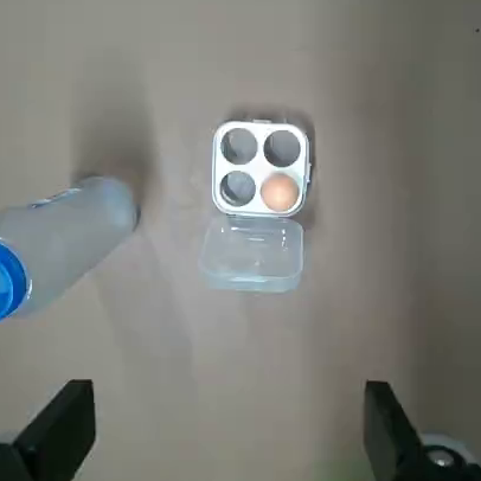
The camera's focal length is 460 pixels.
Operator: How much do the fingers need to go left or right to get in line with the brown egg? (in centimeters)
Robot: Right 2.7 cm.
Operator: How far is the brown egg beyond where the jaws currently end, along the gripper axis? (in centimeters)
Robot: 35.0 cm.
